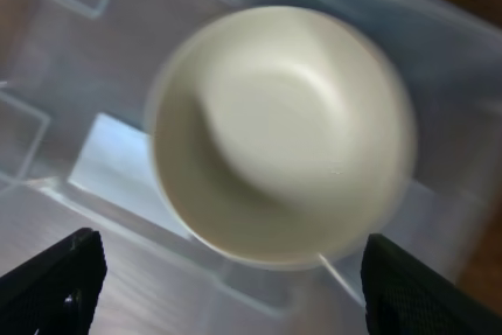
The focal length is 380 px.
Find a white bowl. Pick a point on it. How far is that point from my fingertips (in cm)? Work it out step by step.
Where the fingertips would meet: at (226, 262), depth ≈ 9.5 cm
White bowl: at (279, 123), depth ≈ 31.5 cm
Ahead = object depth - fingertip depth = 31.5 - 9.5 = 22.0 cm
Right of the fingertips ≈ 4.3 cm
Down from the fingertips ≈ -3.5 cm
Straight-line distance = √(ahead² + right² + down²) = √(22.0² + 4.3² + (-3.5)²) = 22.7 cm
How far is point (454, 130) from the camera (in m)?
0.348
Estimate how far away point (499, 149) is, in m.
0.348
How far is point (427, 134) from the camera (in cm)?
34.9
